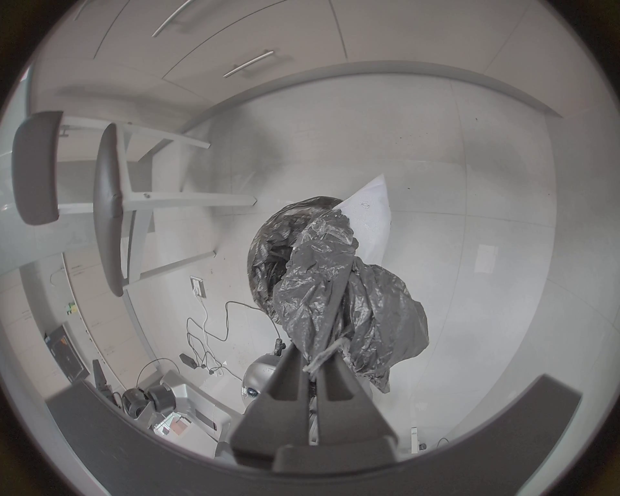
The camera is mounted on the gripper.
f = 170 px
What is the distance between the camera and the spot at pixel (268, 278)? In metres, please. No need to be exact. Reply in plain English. From the viewpoint of this photo, the spot at pixel (268, 278) is 0.32 m away.
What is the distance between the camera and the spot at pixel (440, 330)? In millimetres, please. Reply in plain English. The spot at pixel (440, 330) is at a depth of 461 mm.
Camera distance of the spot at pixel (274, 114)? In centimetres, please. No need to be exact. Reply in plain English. The distance between the lens and the spot at pixel (274, 114) is 49 cm.
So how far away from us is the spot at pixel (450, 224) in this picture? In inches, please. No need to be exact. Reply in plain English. Seen from the camera, the spot at pixel (450, 224) lies at a depth of 16 in.
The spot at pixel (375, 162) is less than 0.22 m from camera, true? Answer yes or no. No.
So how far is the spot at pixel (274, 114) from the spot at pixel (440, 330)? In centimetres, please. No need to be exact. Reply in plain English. The actual distance between the spot at pixel (274, 114) and the spot at pixel (440, 330) is close to 97 cm.
